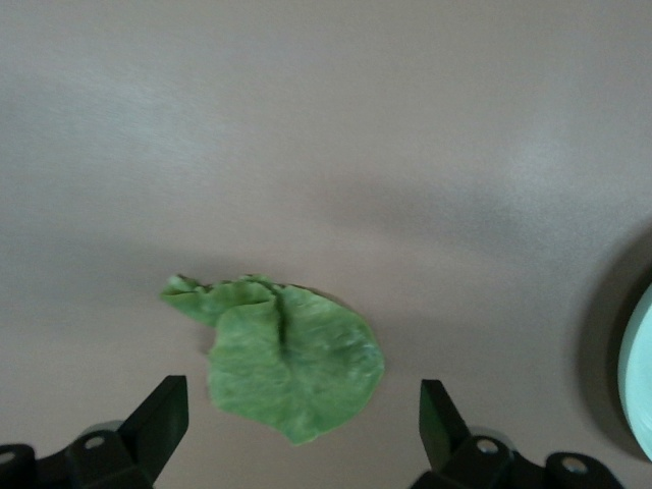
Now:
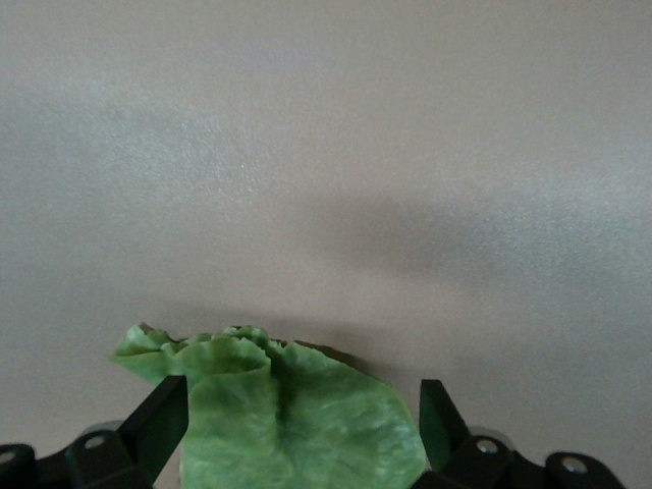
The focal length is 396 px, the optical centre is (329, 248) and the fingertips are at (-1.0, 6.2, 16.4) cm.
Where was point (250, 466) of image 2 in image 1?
[260, 373]
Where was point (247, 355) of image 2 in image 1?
[257, 292]
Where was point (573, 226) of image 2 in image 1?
[485, 202]
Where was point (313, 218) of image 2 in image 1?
[303, 195]
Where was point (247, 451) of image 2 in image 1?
[258, 361]
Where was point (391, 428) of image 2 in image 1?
[360, 345]
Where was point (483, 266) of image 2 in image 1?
[424, 230]
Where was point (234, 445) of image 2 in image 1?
[249, 357]
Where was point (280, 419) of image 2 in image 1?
[281, 340]
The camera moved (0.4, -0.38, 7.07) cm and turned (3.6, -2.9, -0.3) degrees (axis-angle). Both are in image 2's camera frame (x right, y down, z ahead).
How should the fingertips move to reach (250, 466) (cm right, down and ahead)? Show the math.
Match in image 1: (260, 373)
Lens distortion: small
Without the rotation = (260, 373) rotated by (-3.6, 2.9, 0.3) degrees = (278, 400)
Shift in y = 400 - 466 = -66 px
Pixels from centre = 400 - 248 = 152 px
Depth = (focal length * move down - pixels from centre * move ahead) / shift = (396 * (-0.38) - 152 * 7.07) / (-66) = (-150.48 - 1074.64) / (-66) = -1225.12 / (-66) = 18.6 cm
Right of the camera = (x - centre x) * depth / focal length = (250 - 329) * 18.6 / 396 = -3.7 cm
Down from the camera = (y - centre y) * depth / focal length = (466 - 248) * 18.6 / 396 = 10.2 cm
From the fingertips = (right, down, depth) - fingertips = (-3.7, 10.2, 18.6) - (-1.0, 6.2, 16.4) = (-2.7, 4.0, 2.2) cm
Would closing now pinch that exact spot? no
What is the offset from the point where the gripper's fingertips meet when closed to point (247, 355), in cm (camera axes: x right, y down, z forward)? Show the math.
Match in image 1: (257, 292)
Lens distortion: small
Without the rotation = (257, 292) rotated by (-3.6, 2.9, 0.3) degrees = (277, 317)
Shift in y = 317 - 355 = -38 px
Pixels from centre = 317 - 248 = 69 px
Depth = (focal length * move down - pixels from centre * move ahead) / shift = (396 * (-0.38) - 69 * 7.07) / (-38) = (-150.48 - 487.83) / (-38) = -638.31 / (-38) = 16.8 cm
Right of the camera = (x - centre x) * depth / focal length = (247 - 329) * 16.8 / 396 = -3.5 cm
Down from the camera = (y - centre y) * depth / focal length = (355 - 248) * 16.8 / 396 = 4.5 cm
From the fingertips = (right, down, depth) - fingertips = (-3.5, 4.5, 16.8) - (-1.0, 6.2, 16.4) = (-2.5, -1.7, 0.4) cm
Would closing now pinch that exact spot? maybe
